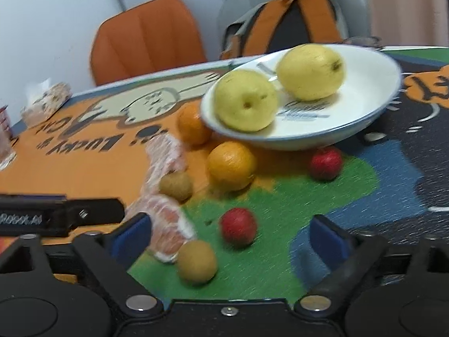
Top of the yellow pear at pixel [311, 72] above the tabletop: 6.5 cm
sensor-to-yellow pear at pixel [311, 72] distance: 27.1 cm
